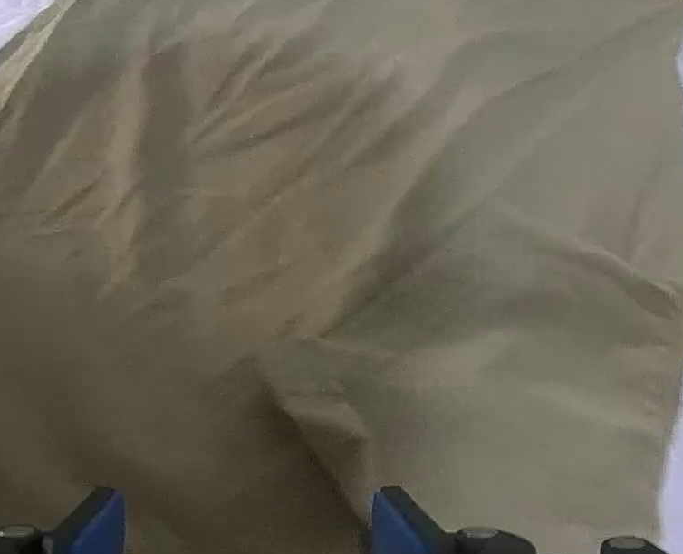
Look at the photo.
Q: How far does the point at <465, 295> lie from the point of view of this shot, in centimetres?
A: 27.7 cm.
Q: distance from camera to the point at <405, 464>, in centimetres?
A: 23.3 cm.
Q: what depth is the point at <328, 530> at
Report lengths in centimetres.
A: 21.9 cm.
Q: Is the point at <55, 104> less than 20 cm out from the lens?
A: No.
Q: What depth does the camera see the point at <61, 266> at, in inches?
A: 11.2 in.
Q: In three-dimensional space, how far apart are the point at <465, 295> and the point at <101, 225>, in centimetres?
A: 16.8 cm.
